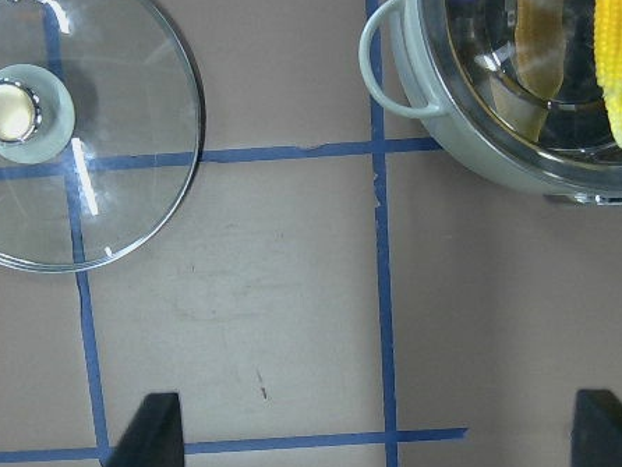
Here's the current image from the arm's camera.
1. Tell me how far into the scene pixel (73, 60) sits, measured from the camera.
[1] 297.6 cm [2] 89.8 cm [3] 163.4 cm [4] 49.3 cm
4
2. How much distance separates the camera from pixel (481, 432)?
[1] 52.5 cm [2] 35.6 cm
1
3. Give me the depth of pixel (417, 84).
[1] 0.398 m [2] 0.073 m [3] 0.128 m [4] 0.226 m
1
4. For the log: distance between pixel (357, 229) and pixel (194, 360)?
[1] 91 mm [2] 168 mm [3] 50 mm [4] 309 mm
2
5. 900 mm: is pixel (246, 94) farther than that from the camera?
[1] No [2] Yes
1
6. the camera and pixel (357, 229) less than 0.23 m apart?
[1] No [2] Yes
1
